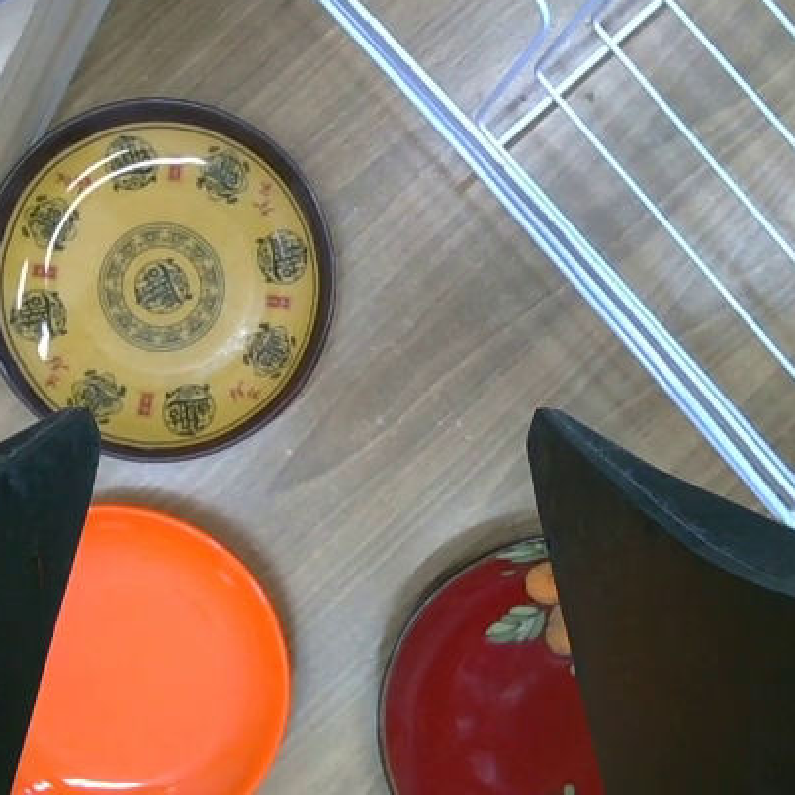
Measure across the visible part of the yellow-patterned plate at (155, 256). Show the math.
Actual size ≈ 14.9 cm
Opposite edges: (2, 190), (313, 363)
Size in the image = sqrt((313 - 2)^2 + (363 - 190)^2) = 356 px
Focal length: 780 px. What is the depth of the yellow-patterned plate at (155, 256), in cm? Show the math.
Depth = focal length * actual size / size in the image = 780 * 14.9 / 356 = 32.6 cm
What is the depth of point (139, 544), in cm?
33.3
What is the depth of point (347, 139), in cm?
33.6
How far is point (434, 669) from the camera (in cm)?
32.8
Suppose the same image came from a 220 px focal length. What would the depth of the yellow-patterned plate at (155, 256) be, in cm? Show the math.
Depth = focal length * actual size / size in the image = 220 * 14.9 / 356 = 9.2 cm
